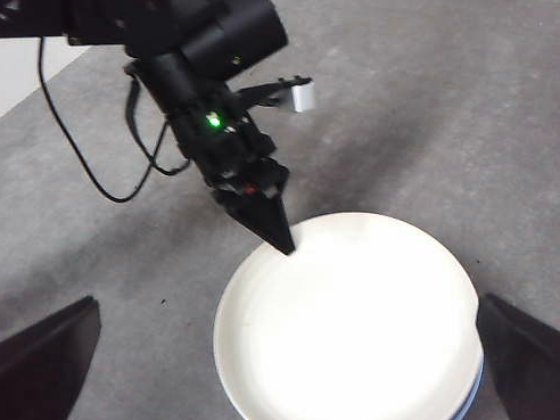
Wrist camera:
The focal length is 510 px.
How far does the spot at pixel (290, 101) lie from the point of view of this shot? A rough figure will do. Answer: About 425 millimeters.
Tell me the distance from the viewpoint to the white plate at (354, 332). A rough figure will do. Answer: About 434 millimeters.
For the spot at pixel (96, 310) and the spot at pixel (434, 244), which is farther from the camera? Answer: The spot at pixel (434, 244).
